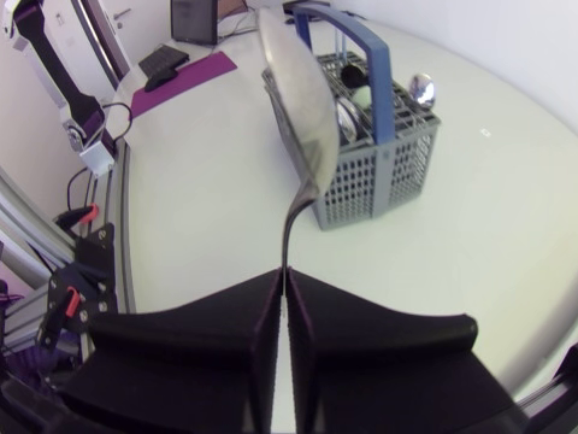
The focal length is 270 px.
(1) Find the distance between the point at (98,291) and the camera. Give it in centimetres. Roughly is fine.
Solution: Looks like 28 cm.
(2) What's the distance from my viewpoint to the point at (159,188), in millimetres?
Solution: The camera is 438 mm from the point at (159,188).
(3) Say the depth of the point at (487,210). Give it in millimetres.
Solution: I'd say 294 mm.
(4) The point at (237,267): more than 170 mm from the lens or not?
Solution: Yes.
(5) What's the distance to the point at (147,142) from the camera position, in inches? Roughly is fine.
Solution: About 21 in.
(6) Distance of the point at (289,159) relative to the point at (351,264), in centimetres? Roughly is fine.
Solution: About 19 cm apart.
